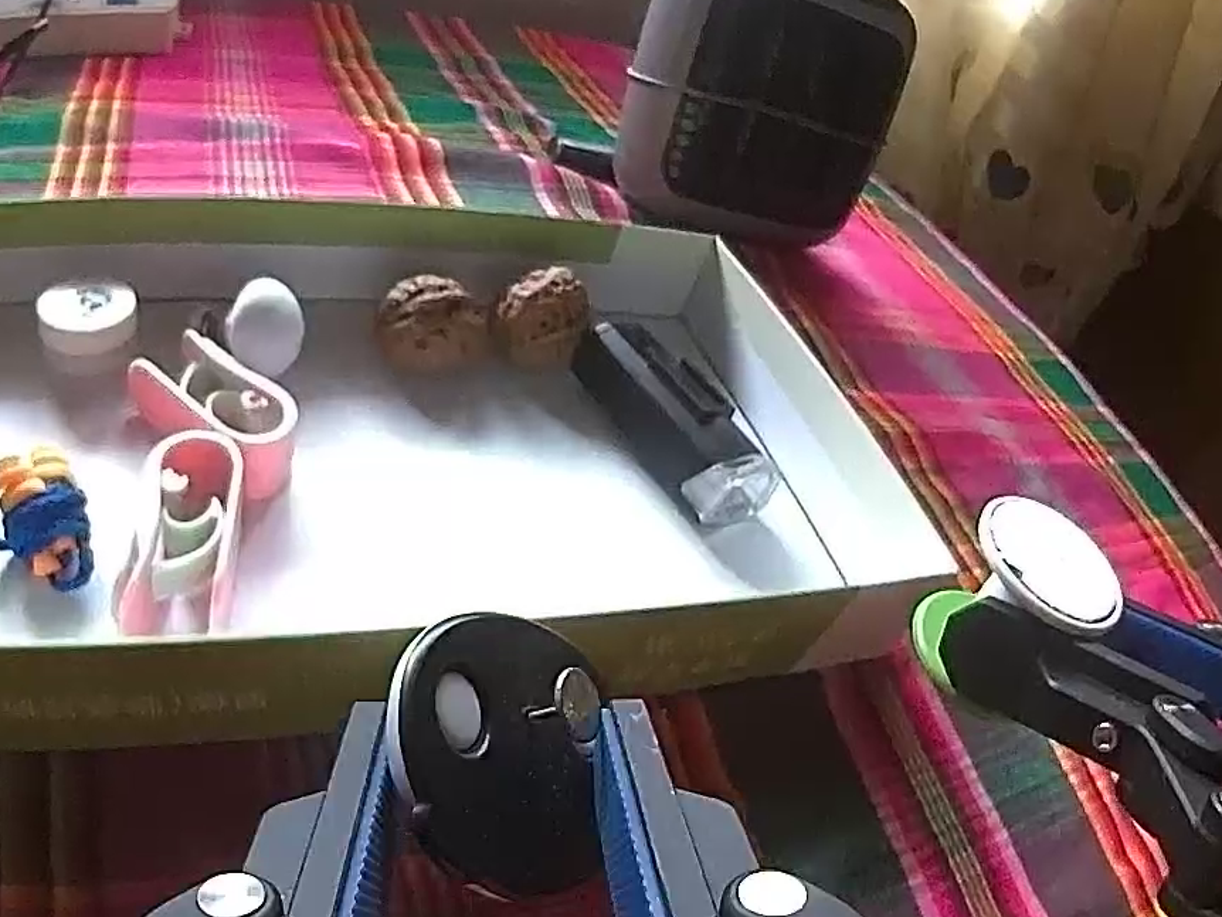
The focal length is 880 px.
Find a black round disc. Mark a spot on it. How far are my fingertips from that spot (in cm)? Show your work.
Where the fingertips would meet: pixel (494, 733), depth ≈ 13.1 cm
Black round disc: pixel (498, 763), depth ≈ 10.7 cm
Ahead = object depth - fingertip depth = 10.7 - 13.1 = -2.4 cm
Right of the fingertips ≈ 0.0 cm
Down from the fingertips ≈ -0.2 cm
Straight-line distance = sqrt(ahead^2 + right^2 + down^2) = sqrt((-2.4)^2 + 0.0^2 + (-0.2)^2) = 2.4 cm
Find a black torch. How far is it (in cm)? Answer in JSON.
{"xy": [675, 423], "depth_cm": 22.8}
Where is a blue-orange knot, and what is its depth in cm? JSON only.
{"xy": [37, 522], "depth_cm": 15.9}
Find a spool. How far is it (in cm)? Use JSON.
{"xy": [1051, 564], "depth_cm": 13.5}
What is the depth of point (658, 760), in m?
0.10
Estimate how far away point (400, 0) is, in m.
0.53
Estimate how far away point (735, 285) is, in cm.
27.0
